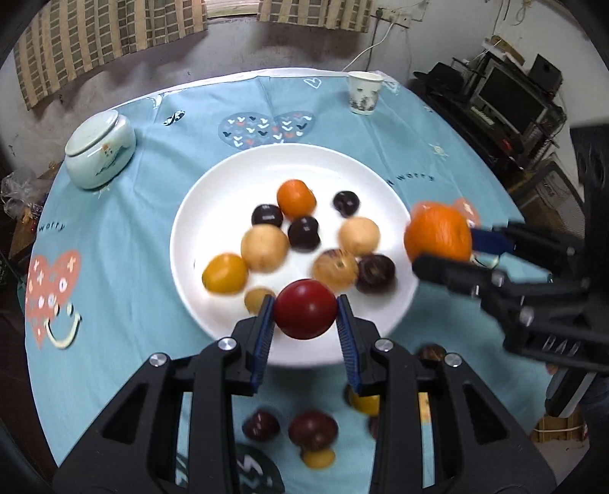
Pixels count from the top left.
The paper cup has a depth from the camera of 35 cm.
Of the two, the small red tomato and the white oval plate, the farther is the white oval plate.
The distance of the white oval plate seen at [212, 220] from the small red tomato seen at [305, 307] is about 17 cm.
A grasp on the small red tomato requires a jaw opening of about 3 cm.
